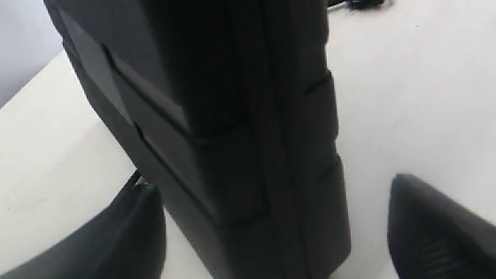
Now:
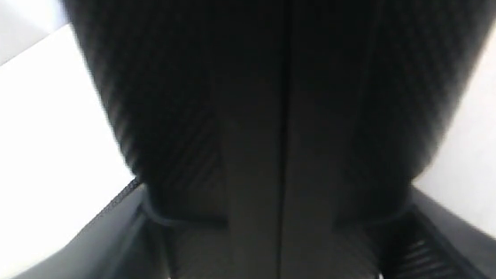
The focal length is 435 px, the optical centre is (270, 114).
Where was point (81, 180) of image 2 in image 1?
[31, 237]
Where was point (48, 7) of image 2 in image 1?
out of view
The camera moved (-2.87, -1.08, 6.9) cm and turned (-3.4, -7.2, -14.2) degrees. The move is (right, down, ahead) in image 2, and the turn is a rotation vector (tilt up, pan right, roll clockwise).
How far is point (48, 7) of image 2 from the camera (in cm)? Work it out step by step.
In image 1: out of view, so can't triangulate
Depth ≈ 41.9 cm
